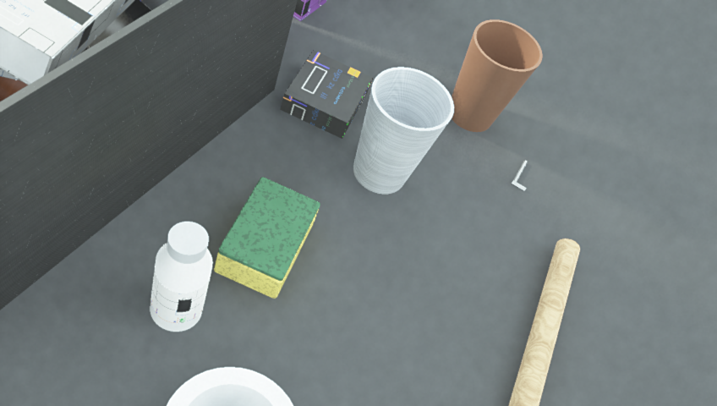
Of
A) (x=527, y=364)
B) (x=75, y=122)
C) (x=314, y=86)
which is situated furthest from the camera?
(x=314, y=86)

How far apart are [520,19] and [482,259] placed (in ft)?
1.357

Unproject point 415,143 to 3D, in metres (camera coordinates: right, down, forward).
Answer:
(0.054, -0.056, 0.739)

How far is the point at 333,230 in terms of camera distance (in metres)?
0.771

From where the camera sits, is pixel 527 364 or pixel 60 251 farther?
pixel 527 364

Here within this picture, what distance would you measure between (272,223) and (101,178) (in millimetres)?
153

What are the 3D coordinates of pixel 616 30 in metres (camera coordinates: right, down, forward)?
(0.364, -0.243, 1.109)

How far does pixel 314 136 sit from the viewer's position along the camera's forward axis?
0.838m

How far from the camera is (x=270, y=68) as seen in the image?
2.669 feet

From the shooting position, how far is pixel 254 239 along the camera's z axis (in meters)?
0.696

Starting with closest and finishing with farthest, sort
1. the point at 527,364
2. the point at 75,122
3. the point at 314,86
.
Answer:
the point at 75,122, the point at 527,364, the point at 314,86

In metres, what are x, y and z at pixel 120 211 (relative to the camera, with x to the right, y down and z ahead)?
(-0.217, 0.007, 0.715)

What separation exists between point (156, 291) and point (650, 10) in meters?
0.875

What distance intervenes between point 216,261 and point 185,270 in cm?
9.9

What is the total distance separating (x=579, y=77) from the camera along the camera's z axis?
1022mm

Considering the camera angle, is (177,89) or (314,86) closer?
(177,89)

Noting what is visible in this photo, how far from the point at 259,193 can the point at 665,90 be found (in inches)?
24.28

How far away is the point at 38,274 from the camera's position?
65.4cm

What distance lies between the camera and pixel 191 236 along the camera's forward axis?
0.594 m

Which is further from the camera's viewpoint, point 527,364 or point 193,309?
point 527,364

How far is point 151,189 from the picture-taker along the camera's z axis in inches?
29.25

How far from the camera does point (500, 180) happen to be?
873mm

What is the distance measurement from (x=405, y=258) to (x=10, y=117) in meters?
0.401
